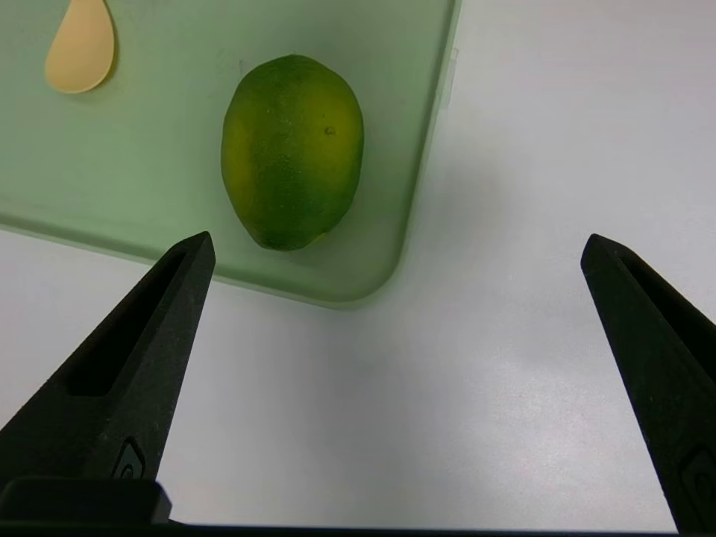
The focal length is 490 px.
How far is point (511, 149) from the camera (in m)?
0.238
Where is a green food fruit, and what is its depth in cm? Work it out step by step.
Location: (292, 136)
Opposite edges: (282, 250), (301, 56)
Size in pixels = sqrt((301 - 282)^2 + (250 - 56)^2) = 195 px
Actual size: about 8.1 cm
Distance = focal length * actual size / size in pixels = 490 * 8.1 / 195 = 20.4 cm
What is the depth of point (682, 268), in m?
0.227
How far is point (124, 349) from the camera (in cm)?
8.5
